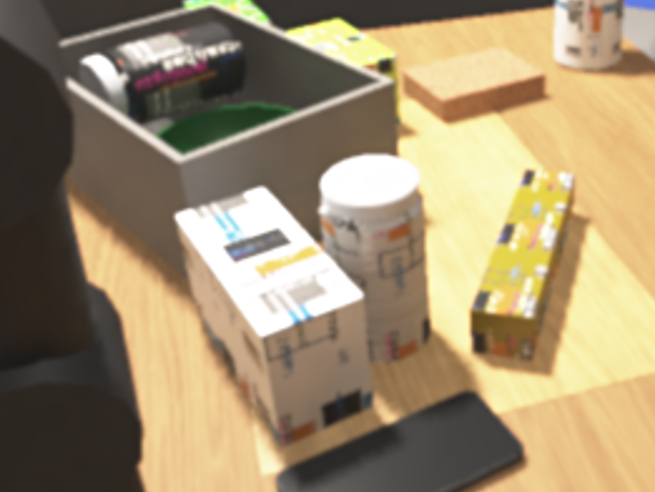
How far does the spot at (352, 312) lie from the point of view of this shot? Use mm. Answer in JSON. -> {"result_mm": 562}
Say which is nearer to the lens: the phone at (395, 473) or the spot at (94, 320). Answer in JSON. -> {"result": "spot at (94, 320)"}
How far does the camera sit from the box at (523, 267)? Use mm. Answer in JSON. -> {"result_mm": 653}
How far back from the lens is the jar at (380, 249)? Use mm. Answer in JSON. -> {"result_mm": 585}
